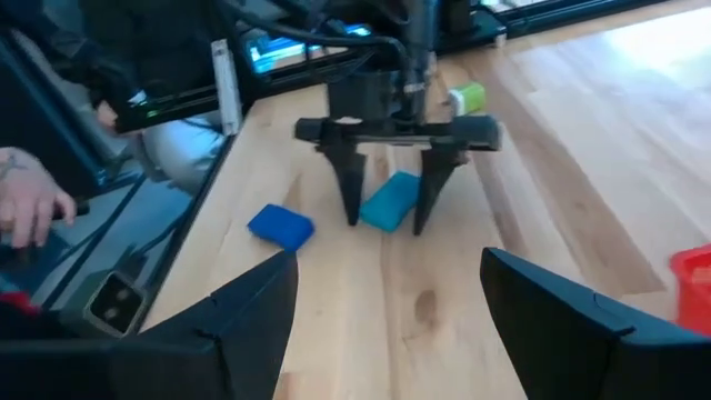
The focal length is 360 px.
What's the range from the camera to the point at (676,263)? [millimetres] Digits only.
179
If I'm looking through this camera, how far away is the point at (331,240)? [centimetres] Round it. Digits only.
33
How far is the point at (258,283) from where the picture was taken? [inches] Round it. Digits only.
3
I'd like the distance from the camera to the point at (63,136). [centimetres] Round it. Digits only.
217
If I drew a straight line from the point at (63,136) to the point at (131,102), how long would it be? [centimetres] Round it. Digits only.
207
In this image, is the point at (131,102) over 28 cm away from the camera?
yes
